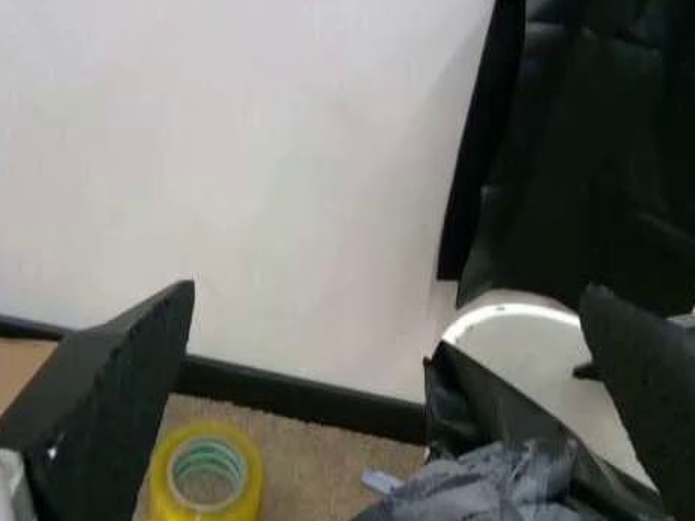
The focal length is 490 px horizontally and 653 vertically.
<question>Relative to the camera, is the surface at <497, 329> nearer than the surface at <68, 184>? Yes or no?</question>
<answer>yes</answer>
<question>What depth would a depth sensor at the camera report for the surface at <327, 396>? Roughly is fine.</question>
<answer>approximately 67 cm</answer>
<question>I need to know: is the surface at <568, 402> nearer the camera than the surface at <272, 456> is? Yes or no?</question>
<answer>yes</answer>
